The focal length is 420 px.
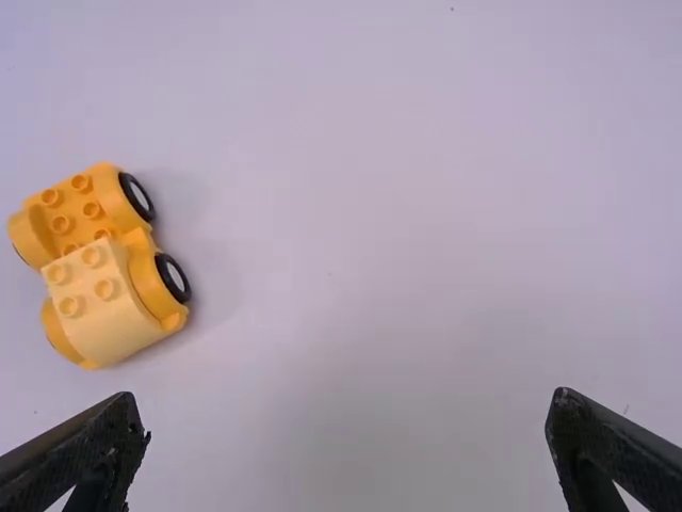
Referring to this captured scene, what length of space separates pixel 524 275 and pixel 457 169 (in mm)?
68

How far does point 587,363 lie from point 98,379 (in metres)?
0.25

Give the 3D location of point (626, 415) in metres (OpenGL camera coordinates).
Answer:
(0.140, -0.076, -0.205)

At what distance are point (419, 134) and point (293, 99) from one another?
7.6 cm

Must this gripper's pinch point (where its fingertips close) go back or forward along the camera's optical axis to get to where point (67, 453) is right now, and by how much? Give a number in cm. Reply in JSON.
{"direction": "back", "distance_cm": 2.4}

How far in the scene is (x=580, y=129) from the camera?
0.779 feet

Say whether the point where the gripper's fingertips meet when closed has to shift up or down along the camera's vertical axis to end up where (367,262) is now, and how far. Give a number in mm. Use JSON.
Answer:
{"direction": "up", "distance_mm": 34}

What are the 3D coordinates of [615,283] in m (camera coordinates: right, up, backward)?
(0.144, -0.012, -0.218)

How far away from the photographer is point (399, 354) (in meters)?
0.21

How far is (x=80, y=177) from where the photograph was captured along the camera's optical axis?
0.680 ft

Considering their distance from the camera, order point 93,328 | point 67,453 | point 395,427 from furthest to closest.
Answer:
point 395,427, point 93,328, point 67,453

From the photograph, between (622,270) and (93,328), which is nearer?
(93,328)

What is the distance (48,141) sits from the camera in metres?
0.24

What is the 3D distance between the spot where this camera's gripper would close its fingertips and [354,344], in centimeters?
11.9

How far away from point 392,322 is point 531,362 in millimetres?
73

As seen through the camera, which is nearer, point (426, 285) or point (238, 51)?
point (426, 285)

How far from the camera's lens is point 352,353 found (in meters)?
0.21

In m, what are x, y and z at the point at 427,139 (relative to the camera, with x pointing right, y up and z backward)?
(0.048, 0.069, -0.236)

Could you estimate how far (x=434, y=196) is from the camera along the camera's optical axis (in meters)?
0.23

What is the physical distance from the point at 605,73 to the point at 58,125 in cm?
32.3

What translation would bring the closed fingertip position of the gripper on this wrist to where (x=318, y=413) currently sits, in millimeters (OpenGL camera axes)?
(-13, -40, -111)

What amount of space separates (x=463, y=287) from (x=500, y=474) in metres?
0.09

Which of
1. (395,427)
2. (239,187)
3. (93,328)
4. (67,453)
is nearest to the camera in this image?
(67,453)

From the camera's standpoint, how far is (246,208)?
22.9 cm

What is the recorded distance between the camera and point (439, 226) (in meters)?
0.23

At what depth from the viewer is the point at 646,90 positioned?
24.3 cm
